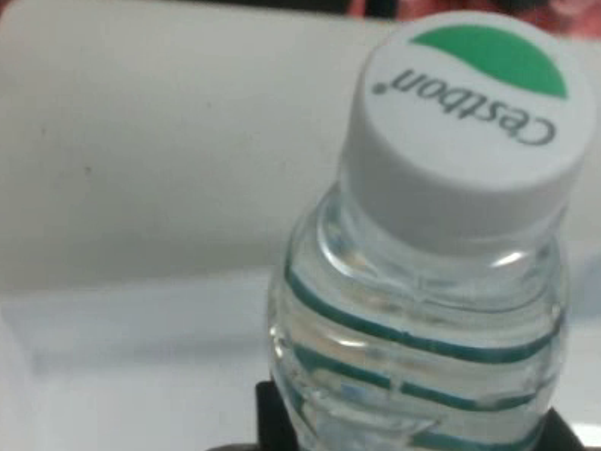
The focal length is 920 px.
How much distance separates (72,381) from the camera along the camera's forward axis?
0.50m

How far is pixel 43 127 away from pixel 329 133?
0.594 ft

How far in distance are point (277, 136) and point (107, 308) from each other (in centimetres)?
17.5

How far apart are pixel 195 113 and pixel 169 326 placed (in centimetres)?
16.1

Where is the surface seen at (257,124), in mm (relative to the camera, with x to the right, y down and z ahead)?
(-27, -64, 581)

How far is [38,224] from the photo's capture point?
54.5cm

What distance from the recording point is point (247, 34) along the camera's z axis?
2.023 feet

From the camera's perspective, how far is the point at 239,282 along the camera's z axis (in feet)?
1.50

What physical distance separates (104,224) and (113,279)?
3.8 cm

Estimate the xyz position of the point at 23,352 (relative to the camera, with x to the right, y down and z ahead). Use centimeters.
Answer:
(-14.7, 6.7, 47.9)

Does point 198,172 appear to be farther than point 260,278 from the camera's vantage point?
Yes

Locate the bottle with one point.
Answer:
(428, 374)

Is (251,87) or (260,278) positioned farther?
(251,87)

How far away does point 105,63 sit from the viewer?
60.4 centimetres

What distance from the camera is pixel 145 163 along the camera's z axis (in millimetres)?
567

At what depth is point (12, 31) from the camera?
2.025ft

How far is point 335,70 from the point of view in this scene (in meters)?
0.60
